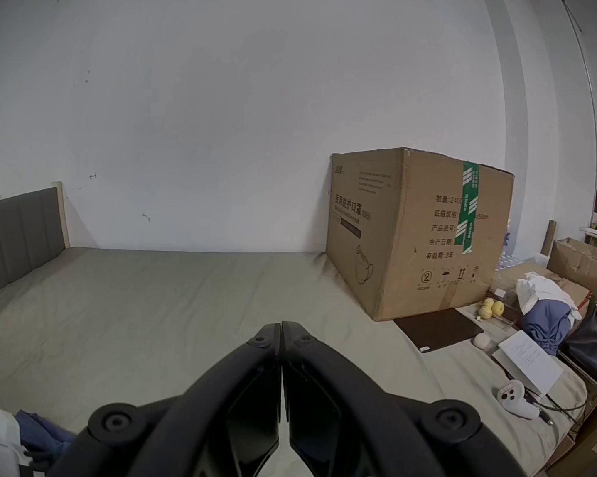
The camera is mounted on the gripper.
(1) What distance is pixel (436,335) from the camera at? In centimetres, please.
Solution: About 58.1 cm.
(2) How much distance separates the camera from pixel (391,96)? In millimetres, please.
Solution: About 1032 mm.
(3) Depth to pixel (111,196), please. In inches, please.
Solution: About 37.3 in.
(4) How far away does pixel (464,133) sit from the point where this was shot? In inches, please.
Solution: About 45.4 in.
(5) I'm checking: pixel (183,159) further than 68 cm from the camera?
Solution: Yes.
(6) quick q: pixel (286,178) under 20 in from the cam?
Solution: No.
